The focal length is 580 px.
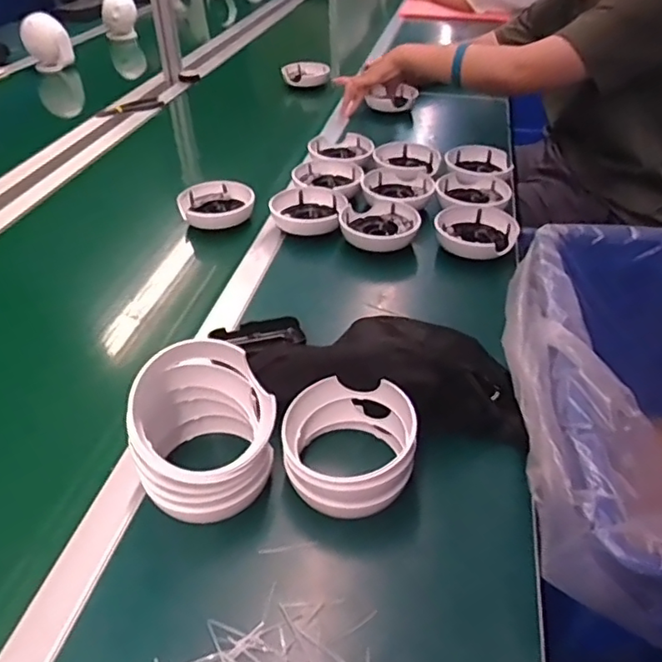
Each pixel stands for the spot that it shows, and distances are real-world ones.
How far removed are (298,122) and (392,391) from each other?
3.883 feet

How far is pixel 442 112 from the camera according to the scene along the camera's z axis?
4.242 feet

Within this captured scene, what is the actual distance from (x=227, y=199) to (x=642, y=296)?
2.065 ft

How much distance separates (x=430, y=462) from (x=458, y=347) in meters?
0.126

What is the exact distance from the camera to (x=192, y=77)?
61.42 inches

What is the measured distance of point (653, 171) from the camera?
135.7 centimetres

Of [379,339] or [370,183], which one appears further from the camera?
[370,183]

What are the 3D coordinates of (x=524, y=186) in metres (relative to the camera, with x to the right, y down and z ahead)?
(0.471, -0.353, 1.417)

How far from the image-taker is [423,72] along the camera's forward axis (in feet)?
4.001

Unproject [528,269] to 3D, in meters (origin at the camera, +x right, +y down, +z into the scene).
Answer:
(0.207, -0.064, 0.611)

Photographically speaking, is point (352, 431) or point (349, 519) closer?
point (349, 519)

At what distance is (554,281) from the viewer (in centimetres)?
58.3

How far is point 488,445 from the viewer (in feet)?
1.850

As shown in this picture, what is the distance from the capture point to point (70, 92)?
171.7 centimetres

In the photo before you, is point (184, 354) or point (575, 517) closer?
point (575, 517)

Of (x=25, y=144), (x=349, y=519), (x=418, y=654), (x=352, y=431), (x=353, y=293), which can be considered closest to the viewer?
(x=418, y=654)

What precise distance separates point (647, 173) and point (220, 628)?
4.525 feet

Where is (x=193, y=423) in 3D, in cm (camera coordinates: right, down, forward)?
(-13.7, 9.3, 57.8)

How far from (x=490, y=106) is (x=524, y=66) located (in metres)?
0.112

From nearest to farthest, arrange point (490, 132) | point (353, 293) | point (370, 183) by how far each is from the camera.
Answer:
point (353, 293), point (370, 183), point (490, 132)

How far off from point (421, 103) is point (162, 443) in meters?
1.059

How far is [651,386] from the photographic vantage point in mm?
848

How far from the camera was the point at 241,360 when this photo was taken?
0.517 m
